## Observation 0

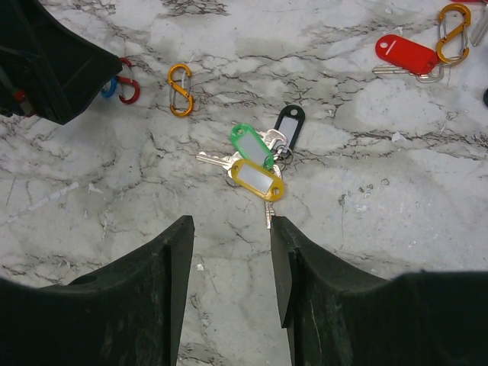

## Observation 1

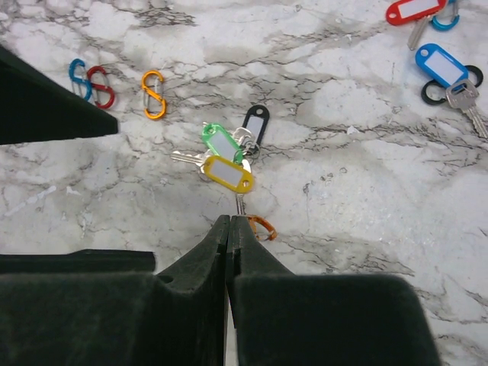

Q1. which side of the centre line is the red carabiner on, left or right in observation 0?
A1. left

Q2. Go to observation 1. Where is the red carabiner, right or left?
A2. left

